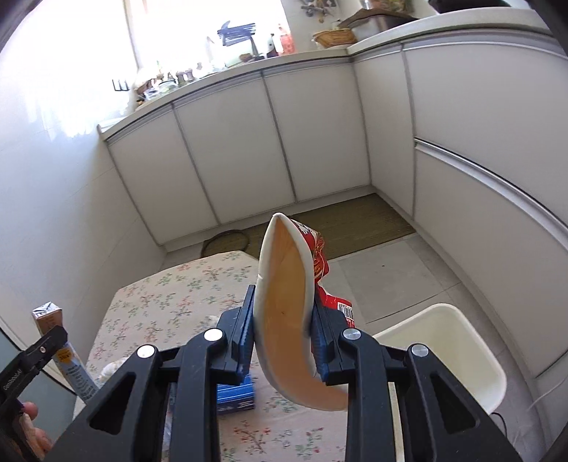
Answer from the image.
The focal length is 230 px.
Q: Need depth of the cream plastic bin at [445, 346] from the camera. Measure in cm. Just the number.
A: 30.6
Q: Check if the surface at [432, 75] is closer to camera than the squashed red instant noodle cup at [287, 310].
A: Nope.
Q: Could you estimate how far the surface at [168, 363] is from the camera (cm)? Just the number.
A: 6.2
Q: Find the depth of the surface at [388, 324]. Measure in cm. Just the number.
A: 56.4
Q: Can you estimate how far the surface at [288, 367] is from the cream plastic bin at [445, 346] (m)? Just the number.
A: 0.407
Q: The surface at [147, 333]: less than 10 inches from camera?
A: Nope.
